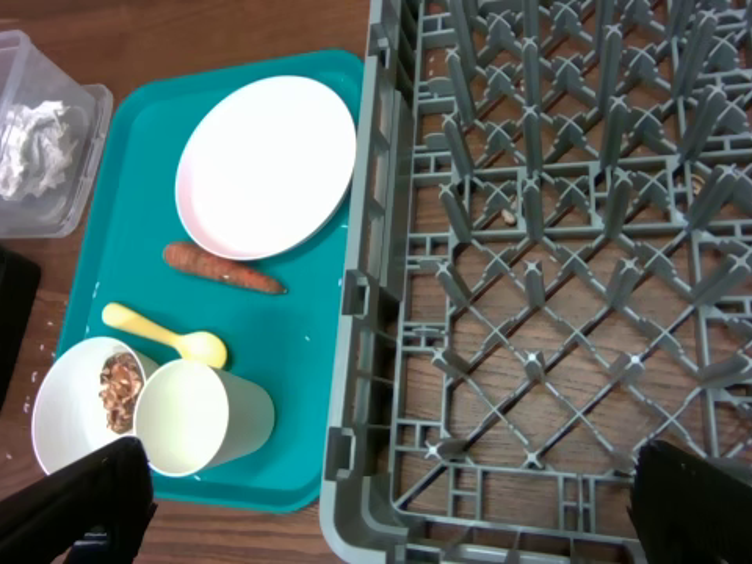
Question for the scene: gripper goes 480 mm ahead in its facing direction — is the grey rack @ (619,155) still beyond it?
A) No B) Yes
A)

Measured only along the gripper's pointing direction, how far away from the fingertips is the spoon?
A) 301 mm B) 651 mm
A)

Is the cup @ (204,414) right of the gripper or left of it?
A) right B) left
B)

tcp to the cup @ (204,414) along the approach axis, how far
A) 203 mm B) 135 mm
A)

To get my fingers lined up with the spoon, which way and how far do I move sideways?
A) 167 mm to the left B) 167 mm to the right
A)

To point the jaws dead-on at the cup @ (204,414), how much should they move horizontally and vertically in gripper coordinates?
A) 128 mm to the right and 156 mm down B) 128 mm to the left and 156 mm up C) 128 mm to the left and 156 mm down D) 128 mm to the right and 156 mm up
C)

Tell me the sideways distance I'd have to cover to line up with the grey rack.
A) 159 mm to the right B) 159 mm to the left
A)

